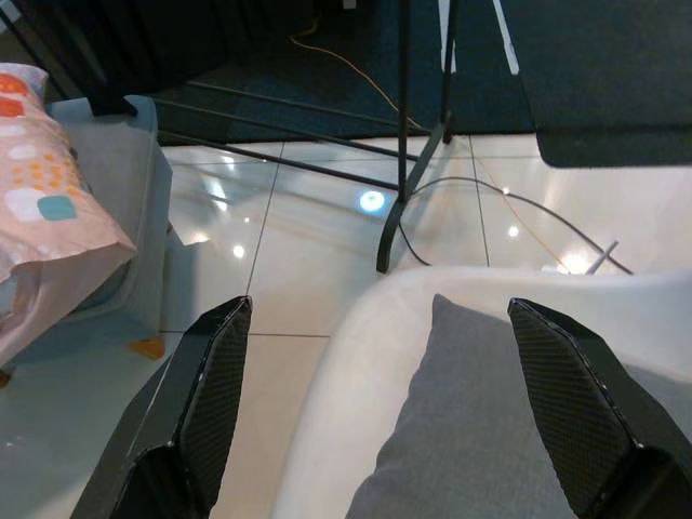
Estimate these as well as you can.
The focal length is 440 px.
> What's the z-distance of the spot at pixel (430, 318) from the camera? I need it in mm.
Its depth is about 518 mm.
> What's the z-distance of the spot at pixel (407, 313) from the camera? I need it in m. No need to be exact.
About 0.52 m from the camera.
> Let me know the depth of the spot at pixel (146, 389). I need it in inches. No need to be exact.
It's 3 in away.
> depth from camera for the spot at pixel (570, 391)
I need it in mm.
It's about 85 mm away.
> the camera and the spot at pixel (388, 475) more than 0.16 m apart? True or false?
true
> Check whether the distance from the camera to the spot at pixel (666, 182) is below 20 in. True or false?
false
